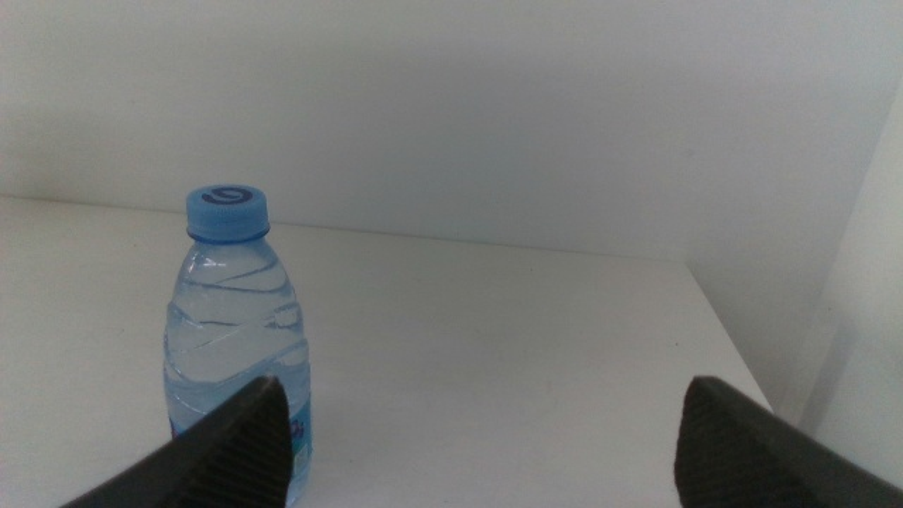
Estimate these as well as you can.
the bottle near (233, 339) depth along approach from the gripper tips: 6 inches
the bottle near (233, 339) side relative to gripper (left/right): left
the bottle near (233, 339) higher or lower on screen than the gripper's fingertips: higher
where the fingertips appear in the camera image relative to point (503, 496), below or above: above
